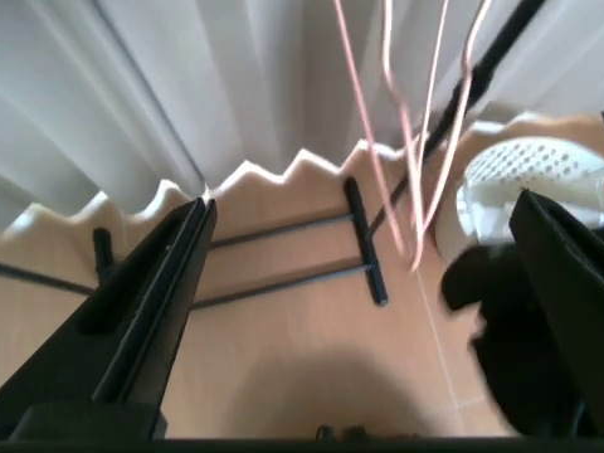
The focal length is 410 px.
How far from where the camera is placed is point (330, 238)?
4.182ft

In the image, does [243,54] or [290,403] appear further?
[290,403]

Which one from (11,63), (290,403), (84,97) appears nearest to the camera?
(11,63)

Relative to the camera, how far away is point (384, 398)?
1137 mm

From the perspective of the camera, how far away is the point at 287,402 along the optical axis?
1.14 meters

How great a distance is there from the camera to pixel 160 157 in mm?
1033

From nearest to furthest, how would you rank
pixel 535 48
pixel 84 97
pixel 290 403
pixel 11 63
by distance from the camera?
pixel 11 63, pixel 84 97, pixel 535 48, pixel 290 403

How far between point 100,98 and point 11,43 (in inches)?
7.53

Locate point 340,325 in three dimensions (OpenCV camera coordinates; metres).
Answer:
(0.114, 0.288, 1.198)

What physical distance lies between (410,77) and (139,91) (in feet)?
2.03

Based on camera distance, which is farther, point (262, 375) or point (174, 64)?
point (262, 375)

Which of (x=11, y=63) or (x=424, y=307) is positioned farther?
(x=424, y=307)

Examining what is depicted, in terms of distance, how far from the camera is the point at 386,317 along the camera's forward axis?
3.956ft

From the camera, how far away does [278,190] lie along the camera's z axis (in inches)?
51.98

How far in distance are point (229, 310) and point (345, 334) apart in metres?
0.34

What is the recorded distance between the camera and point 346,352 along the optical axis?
117.6cm

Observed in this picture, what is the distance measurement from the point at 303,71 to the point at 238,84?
0.527 feet

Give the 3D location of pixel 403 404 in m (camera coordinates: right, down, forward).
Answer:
(0.285, 0.499, 1.132)

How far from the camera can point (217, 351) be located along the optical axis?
117.4 cm

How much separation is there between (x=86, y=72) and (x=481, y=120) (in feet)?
3.62

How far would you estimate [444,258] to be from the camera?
1237 mm

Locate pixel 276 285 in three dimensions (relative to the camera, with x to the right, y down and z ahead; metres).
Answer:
(-0.073, 0.171, 1.221)

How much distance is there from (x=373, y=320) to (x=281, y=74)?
0.73m
